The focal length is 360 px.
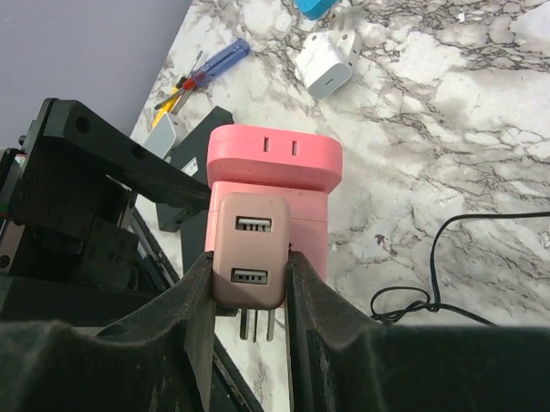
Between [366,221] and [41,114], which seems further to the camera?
[366,221]

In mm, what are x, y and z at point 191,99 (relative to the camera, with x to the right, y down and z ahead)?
(-127, -162, 548)

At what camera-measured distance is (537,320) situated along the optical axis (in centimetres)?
22.8

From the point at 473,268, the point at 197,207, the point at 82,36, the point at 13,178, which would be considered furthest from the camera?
the point at 82,36

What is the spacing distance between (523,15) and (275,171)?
9.78 inches

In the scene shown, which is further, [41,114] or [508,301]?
[508,301]

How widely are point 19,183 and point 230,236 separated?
4.13 inches

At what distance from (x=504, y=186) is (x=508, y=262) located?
54 mm

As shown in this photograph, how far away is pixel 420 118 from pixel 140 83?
55.6cm

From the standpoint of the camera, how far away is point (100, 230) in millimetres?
207

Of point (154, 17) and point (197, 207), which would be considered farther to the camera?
point (154, 17)

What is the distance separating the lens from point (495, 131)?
10.45 inches

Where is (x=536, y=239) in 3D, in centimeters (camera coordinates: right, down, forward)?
(17.4, 2.2, 23.7)

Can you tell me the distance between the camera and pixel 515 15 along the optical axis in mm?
272

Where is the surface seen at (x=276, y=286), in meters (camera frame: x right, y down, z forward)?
(0.001, 0.027, 0.121)

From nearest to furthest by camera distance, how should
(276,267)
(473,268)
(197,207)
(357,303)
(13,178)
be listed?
(276,267)
(13,178)
(197,207)
(473,268)
(357,303)

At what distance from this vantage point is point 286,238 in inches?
4.95

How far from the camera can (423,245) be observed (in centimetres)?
28.4

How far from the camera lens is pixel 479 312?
0.250m

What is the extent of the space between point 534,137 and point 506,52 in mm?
72

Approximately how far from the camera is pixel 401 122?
31.6 centimetres

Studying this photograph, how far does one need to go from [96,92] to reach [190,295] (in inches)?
26.17

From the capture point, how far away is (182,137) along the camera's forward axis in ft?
1.734
